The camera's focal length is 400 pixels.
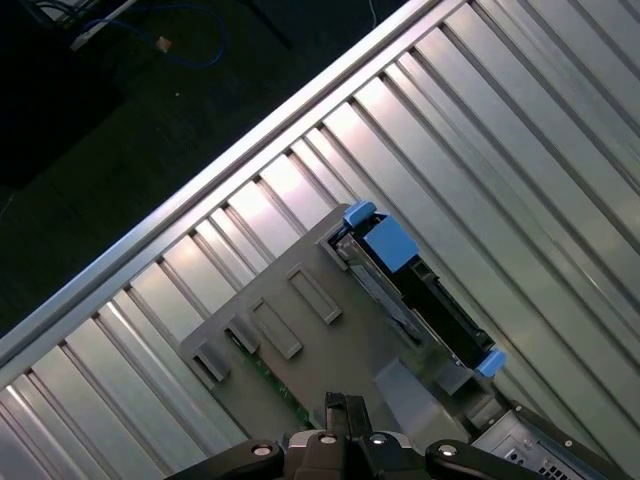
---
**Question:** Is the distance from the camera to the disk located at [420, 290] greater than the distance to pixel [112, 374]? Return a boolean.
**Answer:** false

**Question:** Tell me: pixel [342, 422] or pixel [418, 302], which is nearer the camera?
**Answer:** pixel [342, 422]

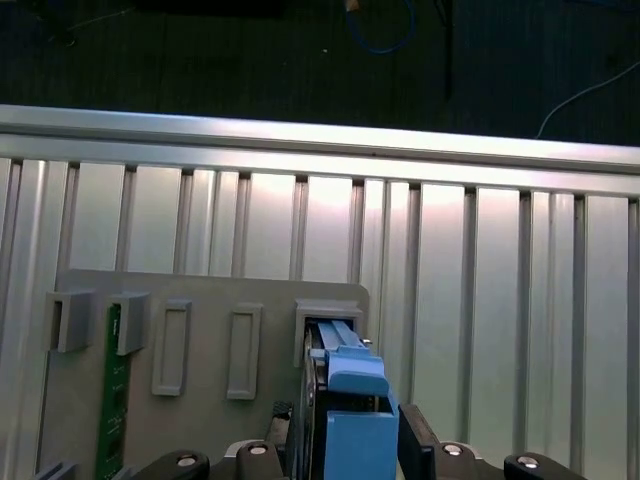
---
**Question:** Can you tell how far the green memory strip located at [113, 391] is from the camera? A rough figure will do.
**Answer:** 24 cm

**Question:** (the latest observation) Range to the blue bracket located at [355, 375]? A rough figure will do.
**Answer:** 11 cm

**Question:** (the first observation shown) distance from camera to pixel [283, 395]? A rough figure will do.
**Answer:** 36 cm

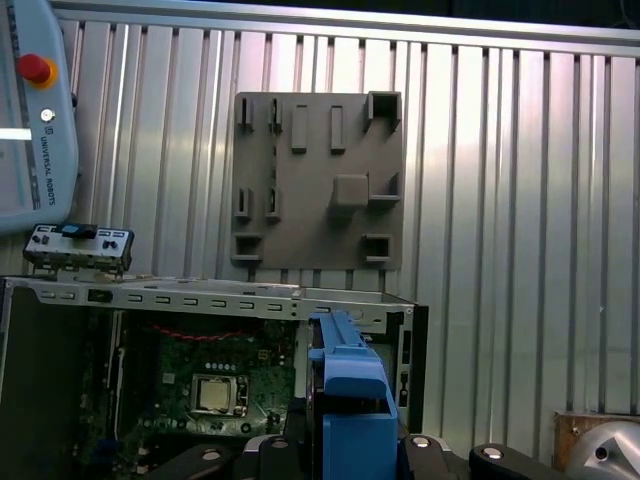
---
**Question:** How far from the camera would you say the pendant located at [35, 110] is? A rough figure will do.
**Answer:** 45 cm

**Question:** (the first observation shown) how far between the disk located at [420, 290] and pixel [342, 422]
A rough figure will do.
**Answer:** 11 cm

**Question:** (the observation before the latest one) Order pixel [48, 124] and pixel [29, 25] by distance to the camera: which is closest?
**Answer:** pixel [48, 124]

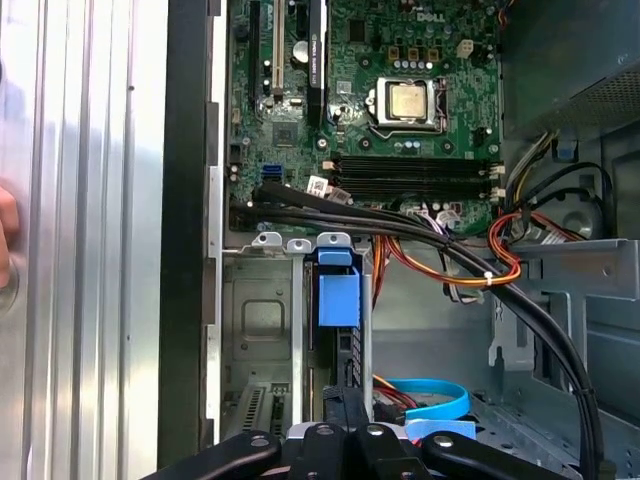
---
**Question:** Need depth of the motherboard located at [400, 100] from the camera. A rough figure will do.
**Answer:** 35 cm

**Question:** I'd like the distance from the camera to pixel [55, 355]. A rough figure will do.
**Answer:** 34 cm

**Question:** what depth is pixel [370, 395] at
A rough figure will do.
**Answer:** 20 cm

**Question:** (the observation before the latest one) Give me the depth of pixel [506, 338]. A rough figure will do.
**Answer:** 48 cm

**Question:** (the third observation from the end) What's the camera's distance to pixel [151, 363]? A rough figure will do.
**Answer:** 26 cm

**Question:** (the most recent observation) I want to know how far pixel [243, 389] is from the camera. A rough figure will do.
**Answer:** 35 cm

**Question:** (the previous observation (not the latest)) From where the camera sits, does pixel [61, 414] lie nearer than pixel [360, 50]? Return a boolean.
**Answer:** true

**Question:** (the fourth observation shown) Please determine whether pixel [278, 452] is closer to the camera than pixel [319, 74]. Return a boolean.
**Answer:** true

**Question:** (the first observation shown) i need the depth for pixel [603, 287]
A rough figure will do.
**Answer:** 38 cm

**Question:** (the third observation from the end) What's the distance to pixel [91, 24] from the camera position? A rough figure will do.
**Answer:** 112 cm

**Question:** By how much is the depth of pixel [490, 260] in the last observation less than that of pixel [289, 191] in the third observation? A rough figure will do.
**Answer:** 13 cm

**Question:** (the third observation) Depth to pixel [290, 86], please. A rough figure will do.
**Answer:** 50 cm

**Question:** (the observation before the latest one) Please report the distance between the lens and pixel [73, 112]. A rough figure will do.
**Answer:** 49 cm

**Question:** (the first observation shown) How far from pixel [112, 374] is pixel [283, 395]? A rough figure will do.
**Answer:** 16 cm

